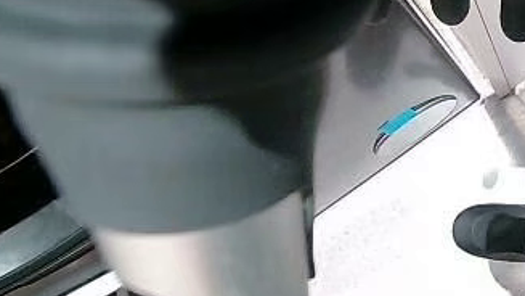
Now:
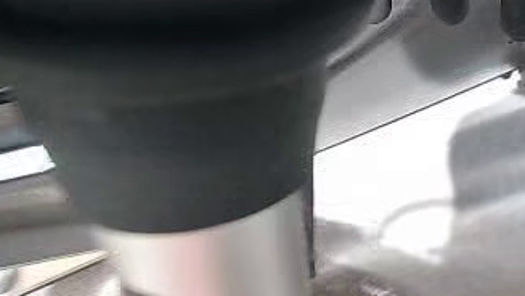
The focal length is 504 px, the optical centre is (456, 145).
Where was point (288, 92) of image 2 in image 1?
on the gripper
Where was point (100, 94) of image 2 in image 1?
on the gripper
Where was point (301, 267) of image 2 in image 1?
on the gripper
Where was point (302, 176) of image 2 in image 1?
on the gripper
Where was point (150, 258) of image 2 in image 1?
on the gripper
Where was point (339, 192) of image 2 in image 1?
hidden
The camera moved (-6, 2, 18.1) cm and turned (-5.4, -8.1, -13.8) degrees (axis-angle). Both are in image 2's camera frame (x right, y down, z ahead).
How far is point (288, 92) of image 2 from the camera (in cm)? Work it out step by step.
Match in image 1: it moves with the camera, so can't triangulate
Depth ≈ 6.0 cm
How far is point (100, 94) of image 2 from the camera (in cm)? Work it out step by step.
Match in image 1: it moves with the camera, so can't triangulate
Depth ≈ 5.0 cm
